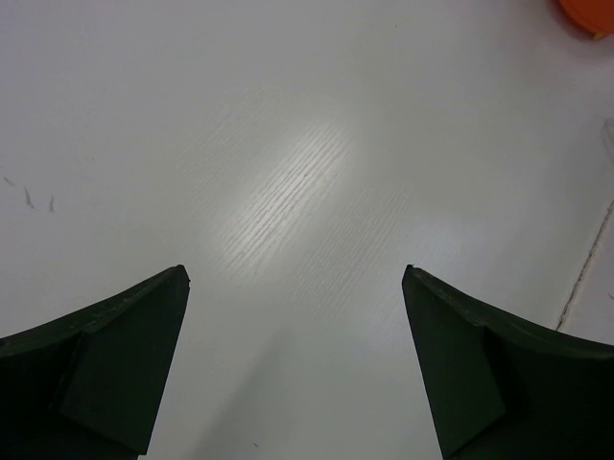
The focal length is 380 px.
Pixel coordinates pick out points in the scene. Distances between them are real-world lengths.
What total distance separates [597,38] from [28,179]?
69.7 centimetres

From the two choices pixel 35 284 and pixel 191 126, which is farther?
pixel 191 126

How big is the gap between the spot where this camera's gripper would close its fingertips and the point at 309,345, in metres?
0.20

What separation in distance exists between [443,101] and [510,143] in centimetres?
9.7

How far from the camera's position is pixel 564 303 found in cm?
41.6

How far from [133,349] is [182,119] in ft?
0.94

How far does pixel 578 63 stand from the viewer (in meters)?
0.50

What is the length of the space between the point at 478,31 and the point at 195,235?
1.377 ft

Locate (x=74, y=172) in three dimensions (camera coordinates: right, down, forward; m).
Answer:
(-0.199, -0.049, 0.314)

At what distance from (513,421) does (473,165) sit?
393 mm

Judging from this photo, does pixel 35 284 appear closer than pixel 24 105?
Yes

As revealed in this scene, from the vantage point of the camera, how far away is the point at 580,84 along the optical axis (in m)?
0.49

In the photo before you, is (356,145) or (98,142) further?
(356,145)

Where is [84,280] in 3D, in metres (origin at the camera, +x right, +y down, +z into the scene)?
(-0.182, 0.040, 0.301)

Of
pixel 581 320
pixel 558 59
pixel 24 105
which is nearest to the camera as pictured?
pixel 24 105

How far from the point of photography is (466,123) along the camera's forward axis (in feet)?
1.41

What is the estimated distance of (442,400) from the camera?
0.11 m

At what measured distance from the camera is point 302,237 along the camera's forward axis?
0.35 m

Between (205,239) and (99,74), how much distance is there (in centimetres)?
17.7

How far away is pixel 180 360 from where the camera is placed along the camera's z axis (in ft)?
1.01

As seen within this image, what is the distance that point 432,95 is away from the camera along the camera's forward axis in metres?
0.42

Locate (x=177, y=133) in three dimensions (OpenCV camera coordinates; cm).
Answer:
(-12.1, -8.9, 34.2)

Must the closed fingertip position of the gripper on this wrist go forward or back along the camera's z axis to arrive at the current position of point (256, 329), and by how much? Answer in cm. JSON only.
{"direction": "forward", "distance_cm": 17.8}

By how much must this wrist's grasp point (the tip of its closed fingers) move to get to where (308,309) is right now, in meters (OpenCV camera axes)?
(0.005, 0.053, 0.193)

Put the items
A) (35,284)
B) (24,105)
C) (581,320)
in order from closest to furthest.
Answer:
(35,284)
(24,105)
(581,320)

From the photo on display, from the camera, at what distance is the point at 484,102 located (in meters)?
0.44

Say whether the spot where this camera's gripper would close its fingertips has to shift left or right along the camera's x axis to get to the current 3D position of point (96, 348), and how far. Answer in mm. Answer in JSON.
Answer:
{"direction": "left", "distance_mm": 43}
